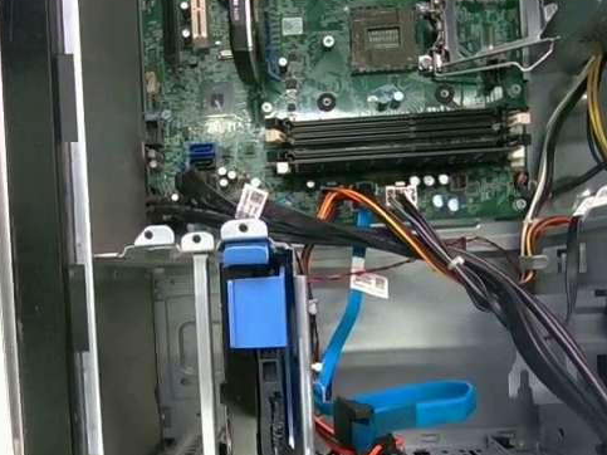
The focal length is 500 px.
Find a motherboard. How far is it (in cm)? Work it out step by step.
Location: (294, 88)
Edge pixels: (145, 100), (525, 100)
Size in pixels = 525 - 145 = 380 px
Actual size: about 24.7 cm
Depth = focal length * actual size / size in pixels = 500 * 24.7 / 380 = 32.5 cm
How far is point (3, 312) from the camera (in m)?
0.36
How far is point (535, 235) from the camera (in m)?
0.30
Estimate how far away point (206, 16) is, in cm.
31.9
